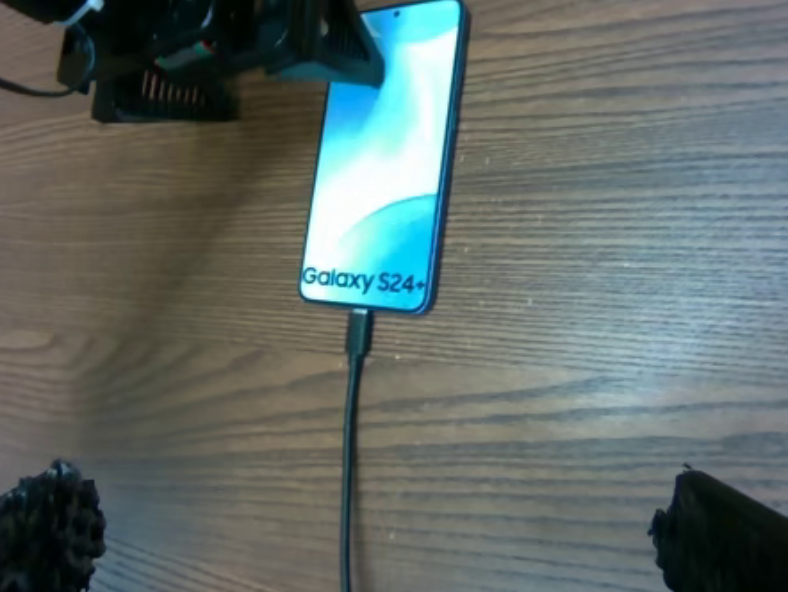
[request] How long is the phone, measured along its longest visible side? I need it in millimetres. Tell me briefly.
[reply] Roughly 155 mm at its longest.
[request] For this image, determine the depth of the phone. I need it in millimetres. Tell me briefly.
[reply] Depth: 288 mm.
